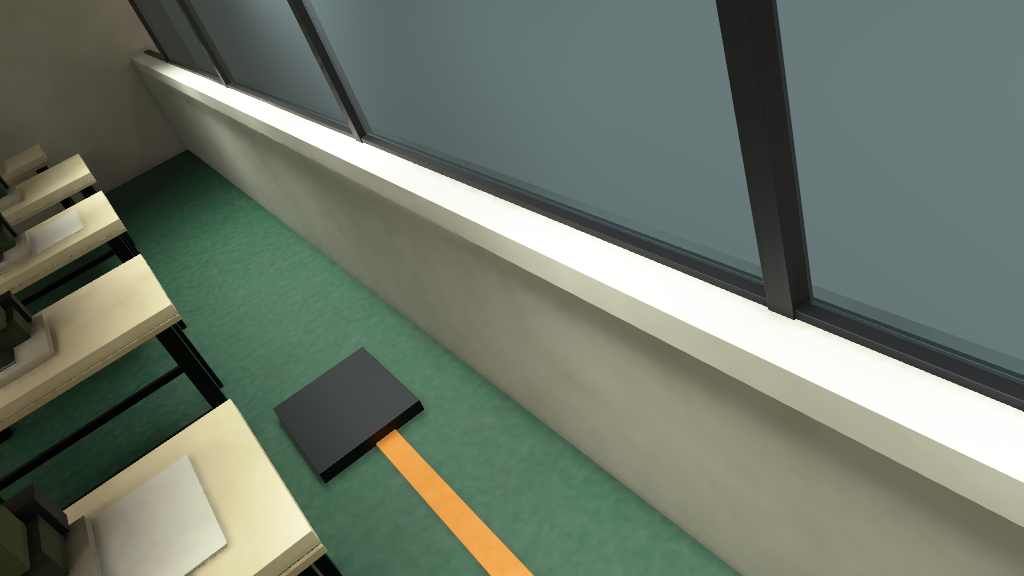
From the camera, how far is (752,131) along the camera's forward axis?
1187 millimetres

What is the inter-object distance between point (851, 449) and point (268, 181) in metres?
4.190

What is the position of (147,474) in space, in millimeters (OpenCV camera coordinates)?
(-1043, 533, 2119)

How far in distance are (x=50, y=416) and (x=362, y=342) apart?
1.952 metres

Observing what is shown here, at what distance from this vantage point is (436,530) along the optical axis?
8.625 ft

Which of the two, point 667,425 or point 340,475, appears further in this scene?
point 340,475

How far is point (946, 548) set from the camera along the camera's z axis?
50.81 inches

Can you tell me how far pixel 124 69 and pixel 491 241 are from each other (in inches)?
256.17

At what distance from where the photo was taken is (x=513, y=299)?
92.00 inches

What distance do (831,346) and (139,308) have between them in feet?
8.888

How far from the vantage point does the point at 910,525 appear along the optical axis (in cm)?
133.7

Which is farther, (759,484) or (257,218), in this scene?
(257,218)

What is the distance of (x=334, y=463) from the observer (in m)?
2.997

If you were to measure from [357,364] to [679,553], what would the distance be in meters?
1.806

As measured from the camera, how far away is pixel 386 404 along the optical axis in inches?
125.33

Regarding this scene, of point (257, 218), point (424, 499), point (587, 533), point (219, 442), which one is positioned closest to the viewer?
point (219, 442)

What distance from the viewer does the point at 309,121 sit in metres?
3.374

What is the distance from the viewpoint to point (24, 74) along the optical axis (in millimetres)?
6671

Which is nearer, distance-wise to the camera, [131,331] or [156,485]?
[156,485]

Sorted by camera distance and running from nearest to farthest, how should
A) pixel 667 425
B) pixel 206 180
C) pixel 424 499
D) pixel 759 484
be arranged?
pixel 759 484, pixel 667 425, pixel 424 499, pixel 206 180

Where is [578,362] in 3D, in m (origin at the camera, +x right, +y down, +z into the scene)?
(0.197, 0.221, 2.199)

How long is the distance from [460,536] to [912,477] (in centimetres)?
165.2

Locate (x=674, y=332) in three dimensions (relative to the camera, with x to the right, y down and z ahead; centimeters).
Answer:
(33.8, 9.2, 153.9)
